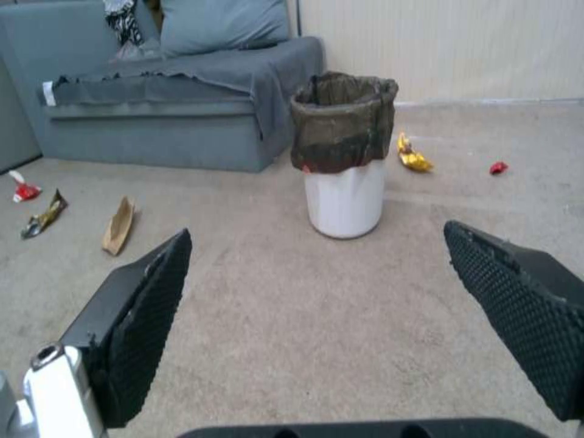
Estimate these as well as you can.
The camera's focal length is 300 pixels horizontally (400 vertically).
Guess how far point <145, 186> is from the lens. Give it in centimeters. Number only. 115.0
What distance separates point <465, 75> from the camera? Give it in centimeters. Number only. 147.6
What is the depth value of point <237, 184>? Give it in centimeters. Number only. 107.8
